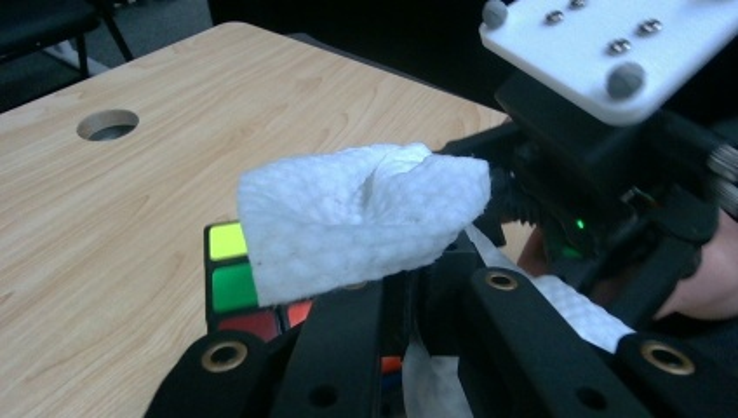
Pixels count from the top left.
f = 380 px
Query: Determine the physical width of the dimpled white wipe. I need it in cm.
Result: 5.6 centimeters.
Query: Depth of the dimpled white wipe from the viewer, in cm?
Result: 9.1 centimeters.
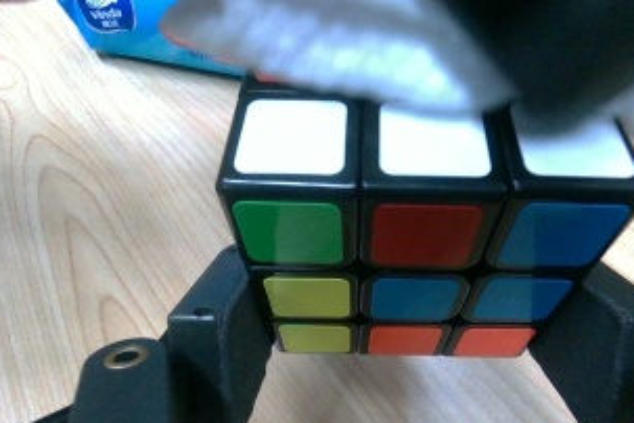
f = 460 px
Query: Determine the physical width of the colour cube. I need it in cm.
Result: 5.3 centimeters.
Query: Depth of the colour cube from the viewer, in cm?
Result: 6.1 centimeters.
